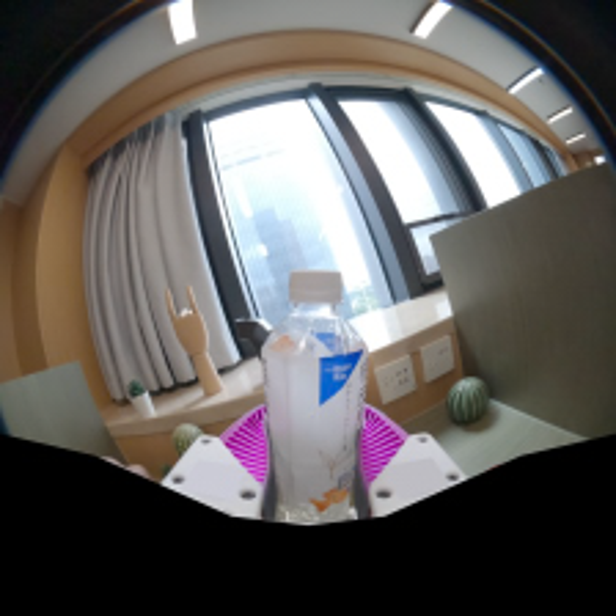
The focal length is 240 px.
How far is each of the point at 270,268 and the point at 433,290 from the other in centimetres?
78.5

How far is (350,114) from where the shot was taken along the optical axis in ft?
3.610

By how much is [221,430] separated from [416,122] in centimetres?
192.2

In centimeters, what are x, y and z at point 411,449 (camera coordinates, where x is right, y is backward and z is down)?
(4.4, -8.3, 6.1)

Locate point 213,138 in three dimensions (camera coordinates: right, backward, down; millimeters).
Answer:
(-552, -1047, -971)

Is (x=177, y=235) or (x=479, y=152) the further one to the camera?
(x=479, y=152)

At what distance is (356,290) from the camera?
1.160m

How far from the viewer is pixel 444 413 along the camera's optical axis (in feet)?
1.461

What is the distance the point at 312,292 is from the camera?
0.106 metres

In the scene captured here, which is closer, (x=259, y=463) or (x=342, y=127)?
(x=259, y=463)

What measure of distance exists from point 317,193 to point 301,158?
245mm

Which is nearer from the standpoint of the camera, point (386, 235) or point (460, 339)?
point (460, 339)

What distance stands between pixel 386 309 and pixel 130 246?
3.557 feet

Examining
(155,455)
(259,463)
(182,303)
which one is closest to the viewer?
(259,463)

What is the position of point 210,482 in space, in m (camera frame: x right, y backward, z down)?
(-0.035, -0.063, 0.063)

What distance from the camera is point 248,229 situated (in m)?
1.079

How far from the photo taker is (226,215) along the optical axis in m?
1.028

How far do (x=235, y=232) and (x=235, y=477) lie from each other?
1.130m

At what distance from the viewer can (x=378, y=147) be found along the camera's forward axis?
1.111 meters

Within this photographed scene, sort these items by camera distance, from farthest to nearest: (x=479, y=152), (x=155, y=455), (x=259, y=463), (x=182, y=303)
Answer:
(x=479, y=152)
(x=182, y=303)
(x=155, y=455)
(x=259, y=463)

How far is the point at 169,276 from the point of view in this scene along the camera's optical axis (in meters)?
0.752

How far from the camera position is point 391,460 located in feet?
0.259

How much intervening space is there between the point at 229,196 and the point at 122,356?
2.881 feet
